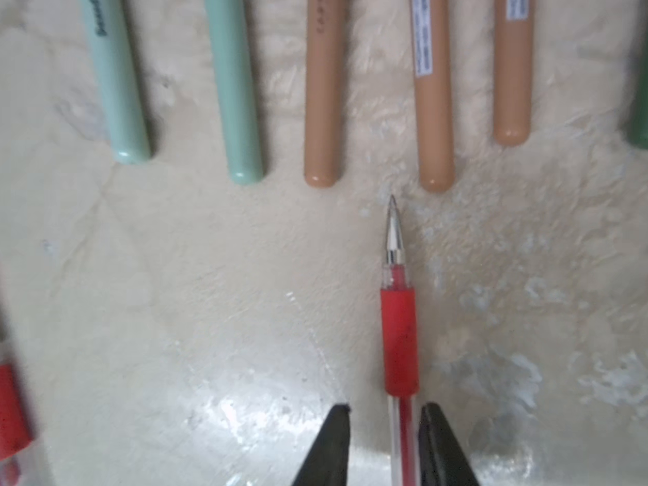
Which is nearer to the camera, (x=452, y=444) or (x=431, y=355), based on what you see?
(x=452, y=444)

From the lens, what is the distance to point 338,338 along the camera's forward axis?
0.115 meters

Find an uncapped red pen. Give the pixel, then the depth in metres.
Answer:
(399,333), 0.100 metres

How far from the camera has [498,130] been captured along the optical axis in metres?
0.092

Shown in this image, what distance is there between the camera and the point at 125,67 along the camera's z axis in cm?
12.4

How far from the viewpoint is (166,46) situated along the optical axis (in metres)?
0.127

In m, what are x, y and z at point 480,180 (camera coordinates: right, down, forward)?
(0.047, -0.018, 0.098)

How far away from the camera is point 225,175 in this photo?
0.405ft

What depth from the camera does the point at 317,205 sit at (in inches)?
4.51

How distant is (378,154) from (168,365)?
99 mm

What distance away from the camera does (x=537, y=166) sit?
93 millimetres

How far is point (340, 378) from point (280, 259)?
0.041 metres

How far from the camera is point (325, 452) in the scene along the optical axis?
0.078 metres

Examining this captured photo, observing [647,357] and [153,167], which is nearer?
[647,357]

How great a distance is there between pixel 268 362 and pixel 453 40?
4.42 inches

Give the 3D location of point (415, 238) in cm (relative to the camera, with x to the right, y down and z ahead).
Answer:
(2.9, -0.1, 10.5)

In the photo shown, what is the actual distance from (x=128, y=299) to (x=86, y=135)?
0.056 m

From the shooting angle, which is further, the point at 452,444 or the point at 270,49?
the point at 270,49
